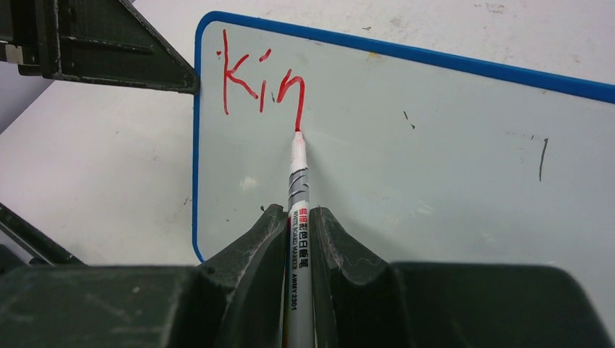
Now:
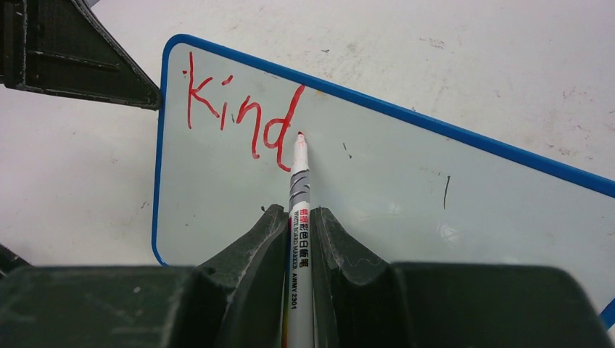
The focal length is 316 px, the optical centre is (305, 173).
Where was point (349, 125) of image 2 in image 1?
[413, 91]
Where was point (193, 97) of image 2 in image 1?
[228, 79]
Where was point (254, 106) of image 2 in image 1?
[297, 81]
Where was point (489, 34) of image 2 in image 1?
out of view
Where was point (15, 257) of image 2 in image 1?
[70, 256]
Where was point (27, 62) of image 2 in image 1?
[62, 49]
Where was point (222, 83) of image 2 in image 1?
[259, 60]
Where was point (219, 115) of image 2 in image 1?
[257, 96]
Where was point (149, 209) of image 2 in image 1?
[191, 205]
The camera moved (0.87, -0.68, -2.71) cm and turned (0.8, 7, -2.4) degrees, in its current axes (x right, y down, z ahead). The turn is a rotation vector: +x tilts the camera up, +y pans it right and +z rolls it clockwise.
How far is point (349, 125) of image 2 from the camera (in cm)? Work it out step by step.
Match in image 1: (413, 91)
Lens distortion: small
Corrected for the turn = (413, 91) rotated by (-0.8, -7, 2.4) degrees = (374, 102)
Disparity in x = 374 − 349 = 25 px
Pixels from centre = 374 − 305 = 69 px
Depth = (focal length × move right − pixels from centre × move ahead) / disparity = (316 × 0.87 − 69 × (-2.71)) / 25 = (274.92 − (-186.99)) / 25 = 461.91 / 25 = 18.5 cm
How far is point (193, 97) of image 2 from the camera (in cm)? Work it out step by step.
Match in image 1: (228, 79)
Lens distortion: small
Corrected for the turn = (228, 79) rotated by (-0.8, -7, 2.4) degrees = (190, 76)
Disparity in y = 76 − 97 = -21 px
Pixels from centre = 76 − 173 = -97 px
Depth = (focal length × move down − pixels from centre × move ahead) / disparity = (316 × (-0.68) − (-97) × (-2.71)) / (-21) = (-214.88 − 262.87) / (-21) = -477.75 / (-21) = 22.8 cm
